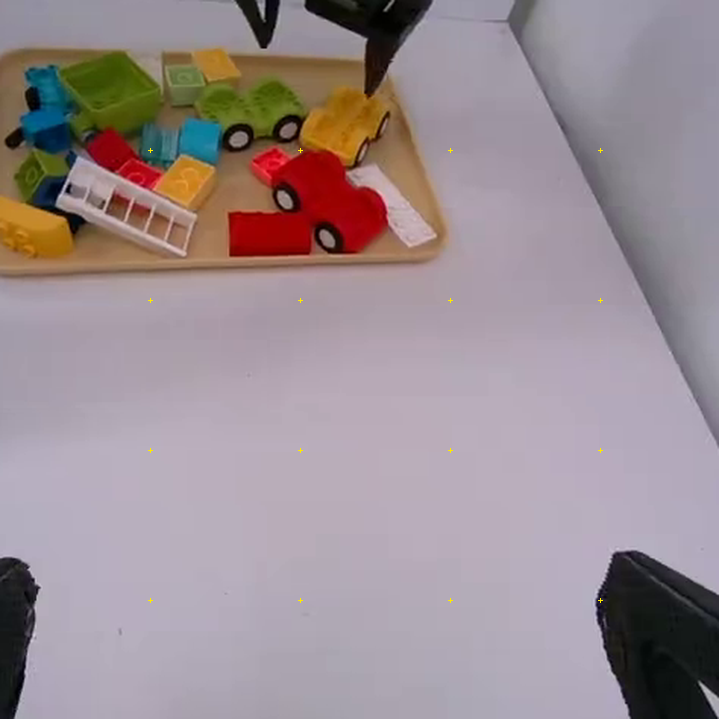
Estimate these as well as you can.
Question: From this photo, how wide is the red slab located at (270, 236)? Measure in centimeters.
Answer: Approx. 3.5 centimeters

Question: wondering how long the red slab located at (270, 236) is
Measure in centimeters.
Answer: Approx. 6.4 centimeters

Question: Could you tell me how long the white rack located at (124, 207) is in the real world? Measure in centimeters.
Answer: Approx. 9.7 centimeters

